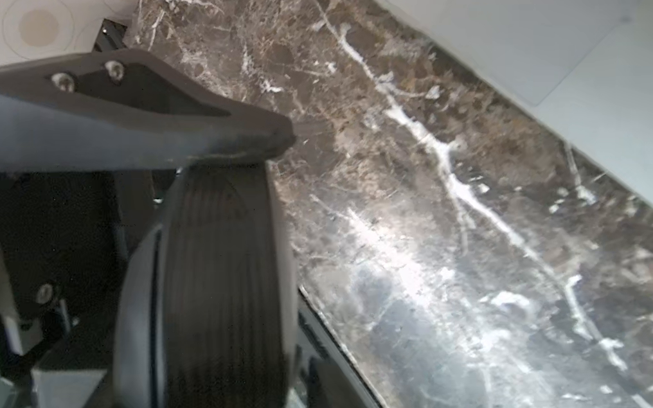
point (593,121) depth estimate = 0.28 m
point (324,152) camera distance = 0.38 m
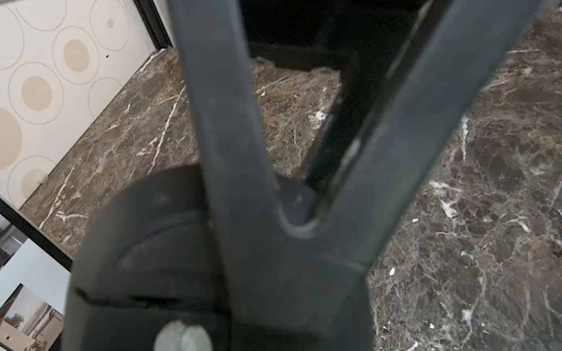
point (167,69) depth estimate = 0.72 m
point (76,344) camera distance = 0.06 m
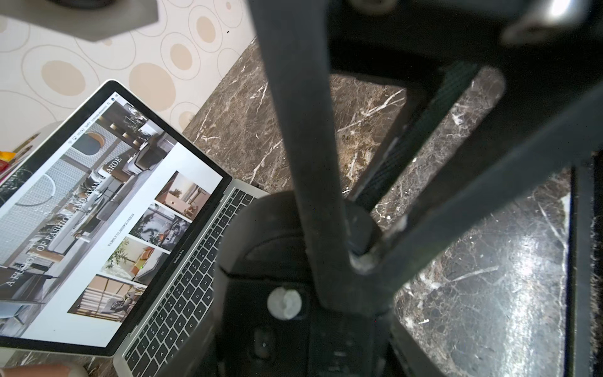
point (259,340) depth estimate = 0.06 m
point (146,110) camera distance = 0.29 m
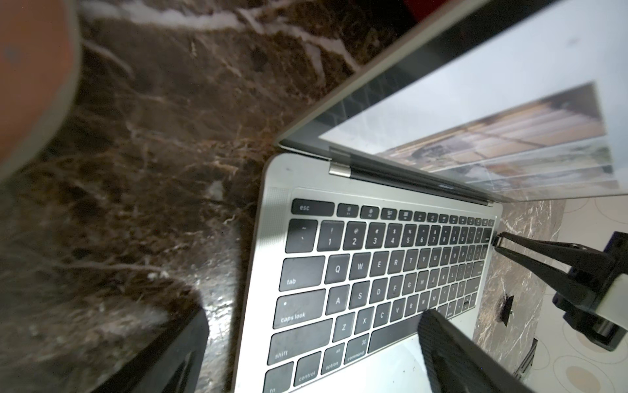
point (164,334) depth estimate = 0.08 m
point (328,196) camera distance = 0.12 m
